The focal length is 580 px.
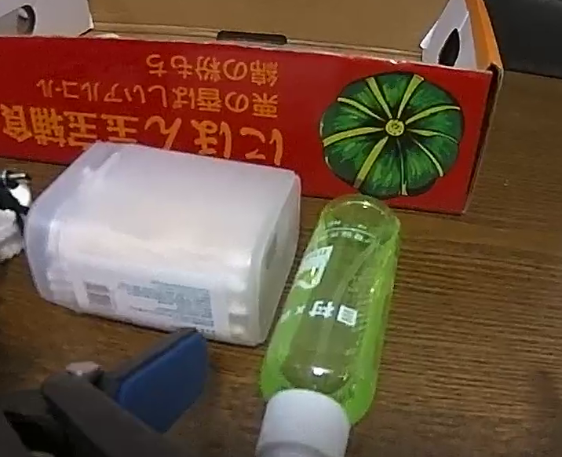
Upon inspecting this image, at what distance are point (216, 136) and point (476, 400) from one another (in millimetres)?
157

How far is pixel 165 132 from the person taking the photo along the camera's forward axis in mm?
263

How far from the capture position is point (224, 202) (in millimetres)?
193

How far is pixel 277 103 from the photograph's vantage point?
241mm

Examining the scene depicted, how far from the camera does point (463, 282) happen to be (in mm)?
220

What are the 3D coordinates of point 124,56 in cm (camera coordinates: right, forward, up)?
(-7.1, 24.3, 7.3)

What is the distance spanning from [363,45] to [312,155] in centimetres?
22.6

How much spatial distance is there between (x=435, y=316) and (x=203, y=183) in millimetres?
95

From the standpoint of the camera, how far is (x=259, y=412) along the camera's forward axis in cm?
17.2

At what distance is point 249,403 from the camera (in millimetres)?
175

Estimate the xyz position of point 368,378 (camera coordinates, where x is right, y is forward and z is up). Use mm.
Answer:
(23, 156, -42)

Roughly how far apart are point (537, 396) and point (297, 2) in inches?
14.17

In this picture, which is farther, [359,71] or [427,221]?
[427,221]

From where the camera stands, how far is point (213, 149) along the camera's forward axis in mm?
263

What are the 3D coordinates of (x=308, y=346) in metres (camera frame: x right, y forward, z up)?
(0.007, 0.156, -0.032)

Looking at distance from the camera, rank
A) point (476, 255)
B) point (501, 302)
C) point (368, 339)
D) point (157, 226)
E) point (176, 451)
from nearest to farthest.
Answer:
point (176, 451), point (368, 339), point (157, 226), point (501, 302), point (476, 255)

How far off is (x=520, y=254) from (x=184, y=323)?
142mm

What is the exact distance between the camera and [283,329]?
0.17m

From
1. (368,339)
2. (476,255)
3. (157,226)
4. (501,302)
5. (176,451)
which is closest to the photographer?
(176,451)

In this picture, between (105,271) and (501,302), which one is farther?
(501,302)

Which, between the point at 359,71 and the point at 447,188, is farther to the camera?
the point at 447,188

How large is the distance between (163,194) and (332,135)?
0.08m

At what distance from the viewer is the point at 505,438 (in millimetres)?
160
